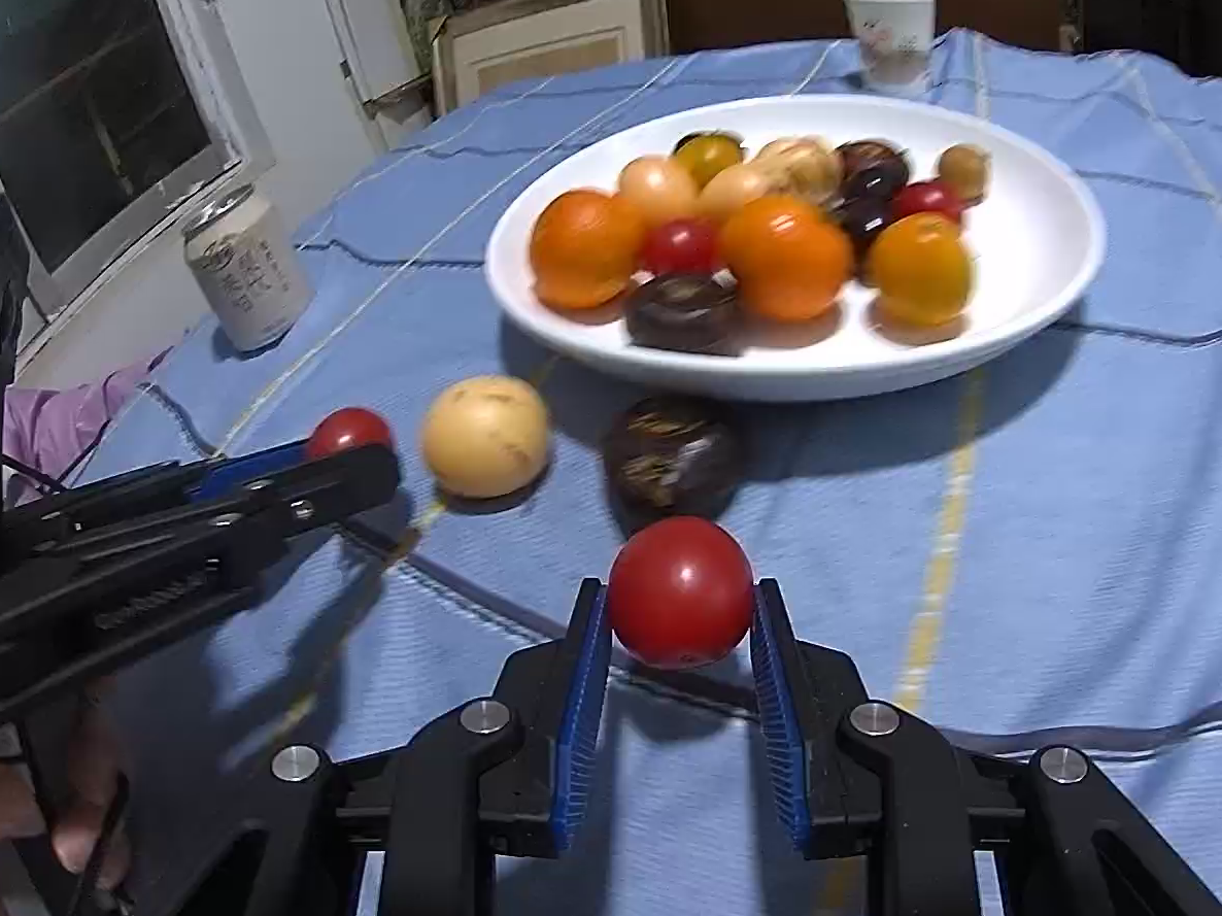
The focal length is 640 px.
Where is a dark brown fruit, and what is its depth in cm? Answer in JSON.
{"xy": [675, 454], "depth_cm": 17.1}
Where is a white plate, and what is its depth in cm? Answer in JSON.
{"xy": [1036, 236], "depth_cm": 22.7}
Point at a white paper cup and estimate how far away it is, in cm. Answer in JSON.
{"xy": [892, 22], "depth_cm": 37.8}
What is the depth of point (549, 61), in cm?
125.8
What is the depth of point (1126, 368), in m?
0.188
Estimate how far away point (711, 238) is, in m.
0.232
